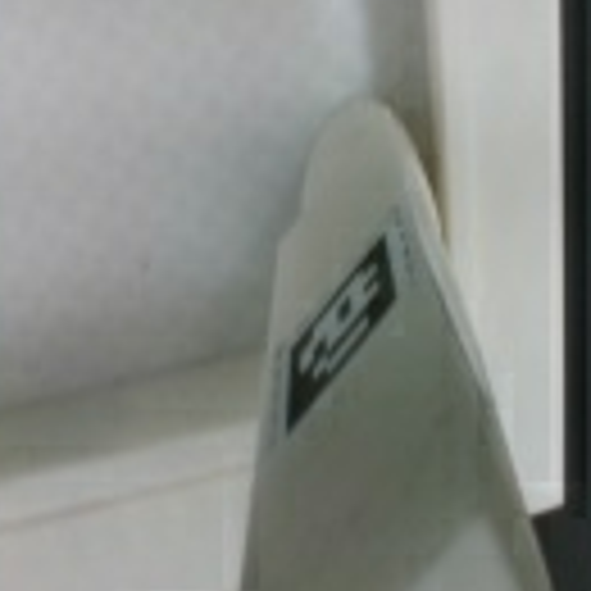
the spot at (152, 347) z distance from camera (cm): 20.7
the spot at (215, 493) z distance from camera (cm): 18.4
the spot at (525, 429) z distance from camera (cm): 17.6
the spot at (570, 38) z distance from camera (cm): 18.7
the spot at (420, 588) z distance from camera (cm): 6.7
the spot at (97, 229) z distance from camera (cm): 20.0
